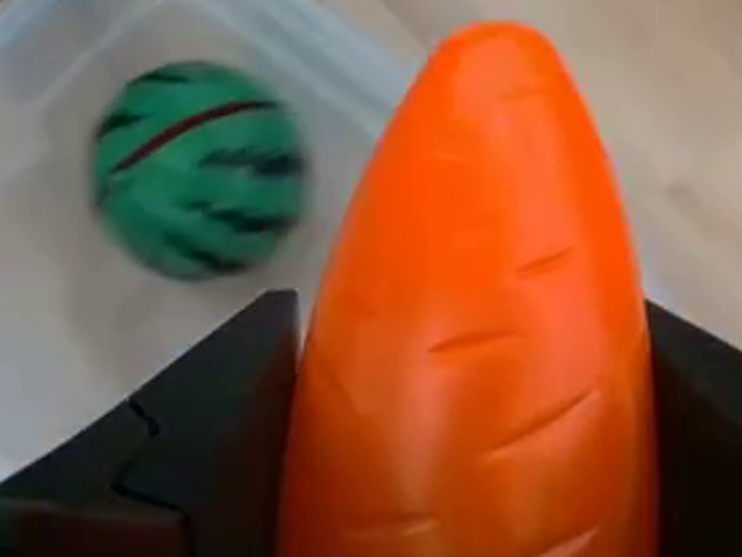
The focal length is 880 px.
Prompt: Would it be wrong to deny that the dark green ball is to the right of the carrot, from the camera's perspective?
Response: no

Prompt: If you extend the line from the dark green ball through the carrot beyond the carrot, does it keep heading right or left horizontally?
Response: right

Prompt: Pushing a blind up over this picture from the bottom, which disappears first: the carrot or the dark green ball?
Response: the carrot

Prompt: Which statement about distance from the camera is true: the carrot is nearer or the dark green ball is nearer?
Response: the carrot is nearer

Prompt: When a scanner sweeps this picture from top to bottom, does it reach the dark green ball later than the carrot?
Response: no

